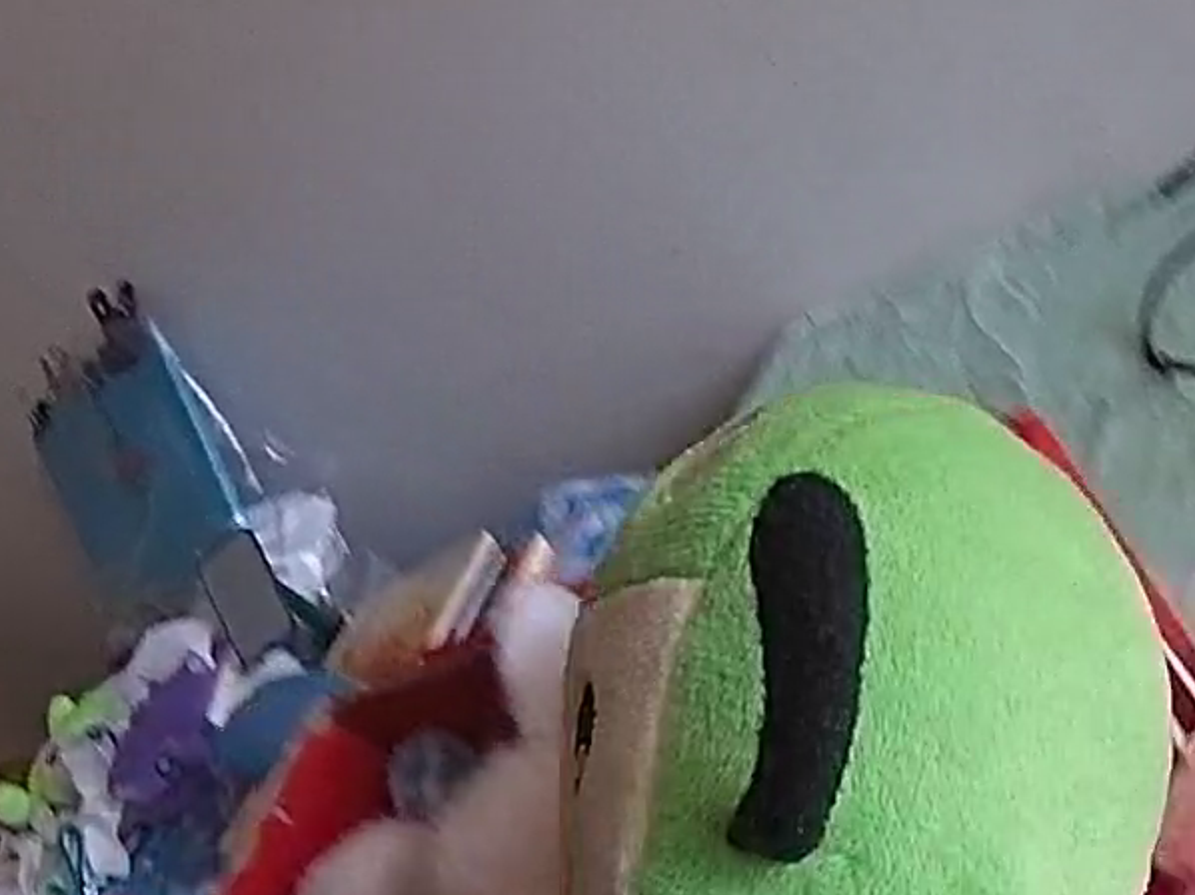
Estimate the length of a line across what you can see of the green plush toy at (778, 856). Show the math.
True size ≈ 5.8 cm
Edges: (568, 856), (1150, 856)
Apparent size = 1150 − 568 = 582 px
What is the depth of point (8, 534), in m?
1.308
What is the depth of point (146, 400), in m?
1.010
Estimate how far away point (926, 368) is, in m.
0.705
